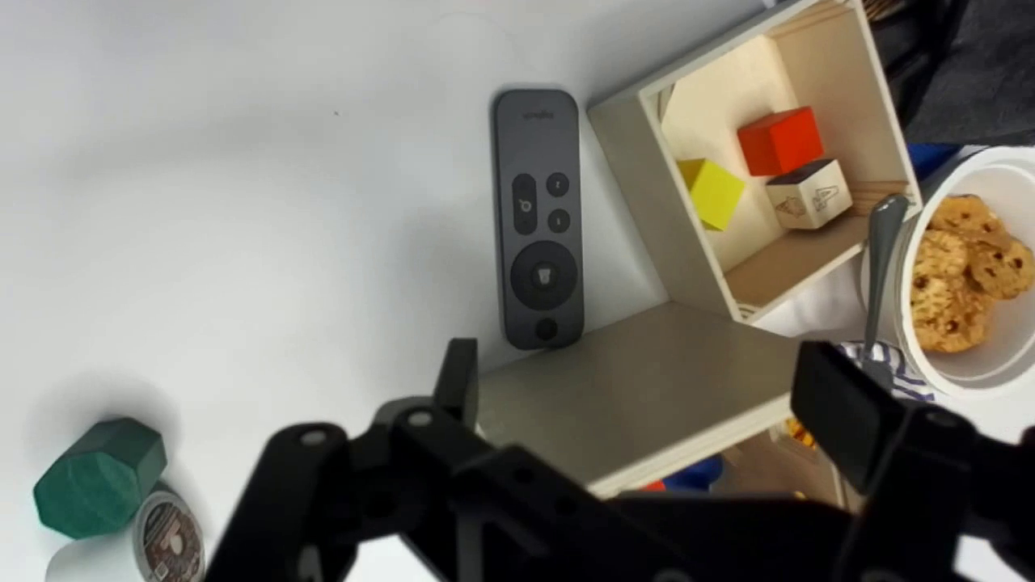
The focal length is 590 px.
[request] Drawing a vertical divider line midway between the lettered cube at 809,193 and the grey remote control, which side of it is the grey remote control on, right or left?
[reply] left
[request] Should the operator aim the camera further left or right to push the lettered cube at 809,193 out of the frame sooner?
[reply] left
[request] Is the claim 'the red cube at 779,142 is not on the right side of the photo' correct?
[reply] no
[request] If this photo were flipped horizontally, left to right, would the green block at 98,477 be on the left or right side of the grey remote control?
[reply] right
